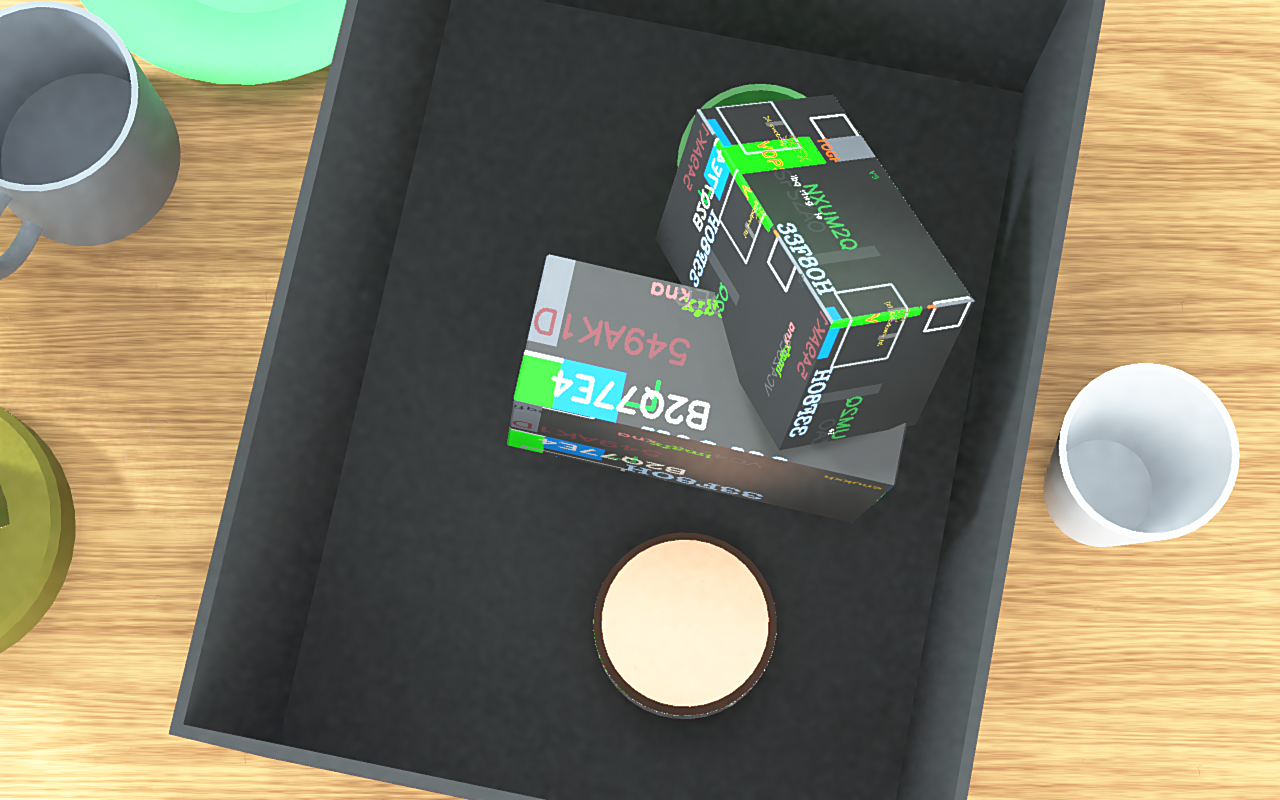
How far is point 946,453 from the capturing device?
109.3 cm

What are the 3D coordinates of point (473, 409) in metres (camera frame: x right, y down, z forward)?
(-0.081, 0.005, 1.098)

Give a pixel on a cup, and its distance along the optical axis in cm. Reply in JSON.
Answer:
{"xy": [1141, 458], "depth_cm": 108.9}

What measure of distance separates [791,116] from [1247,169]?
29.6cm

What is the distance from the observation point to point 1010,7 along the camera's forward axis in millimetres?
1026

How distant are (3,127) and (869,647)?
497mm

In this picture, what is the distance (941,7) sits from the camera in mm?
1042

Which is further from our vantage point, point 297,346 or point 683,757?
point 683,757

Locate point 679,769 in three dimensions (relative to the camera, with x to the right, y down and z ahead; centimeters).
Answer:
(1.9, 17.4, 106.4)

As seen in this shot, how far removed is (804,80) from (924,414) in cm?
17.9

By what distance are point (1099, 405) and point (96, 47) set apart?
19.94 inches

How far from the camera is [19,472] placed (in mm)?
1061

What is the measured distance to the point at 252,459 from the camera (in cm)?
88.3

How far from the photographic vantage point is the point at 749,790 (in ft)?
3.483

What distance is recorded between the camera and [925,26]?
1.069m

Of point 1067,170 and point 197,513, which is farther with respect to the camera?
point 197,513

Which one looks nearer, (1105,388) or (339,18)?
(1105,388)

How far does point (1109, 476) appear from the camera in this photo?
108.9 cm

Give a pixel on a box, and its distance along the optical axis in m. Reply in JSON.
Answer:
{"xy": [671, 398], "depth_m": 0.937}
